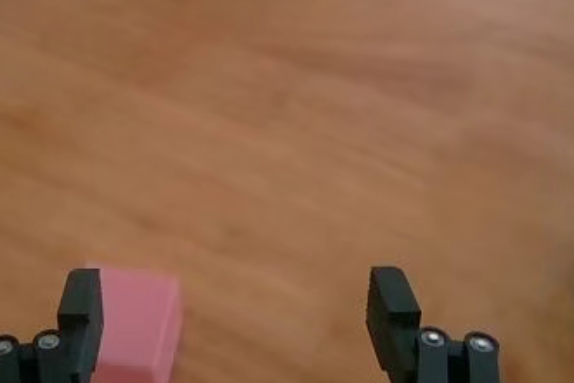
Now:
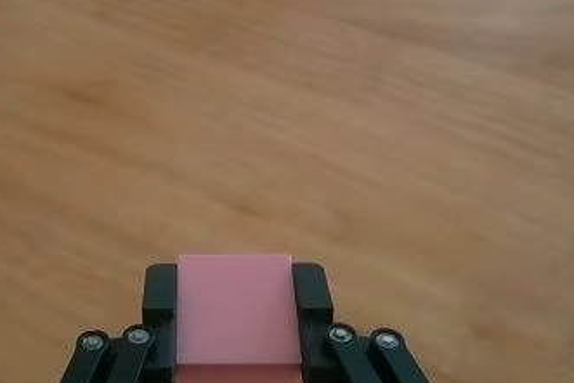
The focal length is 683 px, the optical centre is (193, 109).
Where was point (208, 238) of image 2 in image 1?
[114, 251]
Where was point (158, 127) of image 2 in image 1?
[81, 151]
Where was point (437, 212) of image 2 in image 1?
[316, 228]
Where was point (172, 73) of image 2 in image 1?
[99, 101]
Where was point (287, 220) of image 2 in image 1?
[183, 236]
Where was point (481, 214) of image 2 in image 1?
[354, 229]
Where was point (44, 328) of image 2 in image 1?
out of view
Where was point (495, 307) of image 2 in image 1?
[353, 312]
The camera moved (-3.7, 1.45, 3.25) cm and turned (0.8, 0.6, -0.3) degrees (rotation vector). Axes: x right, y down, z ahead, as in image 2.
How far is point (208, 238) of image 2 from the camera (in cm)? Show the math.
Match in image 1: (114, 251)
Lens distortion: small
With the camera's turn undone = (114, 251) rotated by (-0.8, -0.6, 0.3) degrees = (106, 261)
Shift in x = 106 - 208 = -102 px
Pixels from centre = 106 - 193 = -87 px
Depth = (focal length * move right - pixels from centre * move ahead) / shift = (683 * (-3.7) - (-87) * 3.25) / (-102) = (-2527.1 - (-282.75)) / (-102) = -2244.35 / (-102) = 22.0 cm
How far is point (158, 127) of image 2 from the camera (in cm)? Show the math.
Match in image 1: (81, 151)
Lens distortion: small
With the camera's turn undone = (81, 151) rotated by (-0.8, -0.6, 0.3) degrees = (73, 160)
Shift in x = 73 - 158 = -85 px
Pixels from centre = 73 - 193 = -120 px
Depth = (focal length * move right - pixels from centre * move ahead) / shift = (683 * (-3.7) - (-120) * 3.25) / (-85) = (-2527.1 - (-390)) / (-85) = -2137.1 / (-85) = 25.1 cm
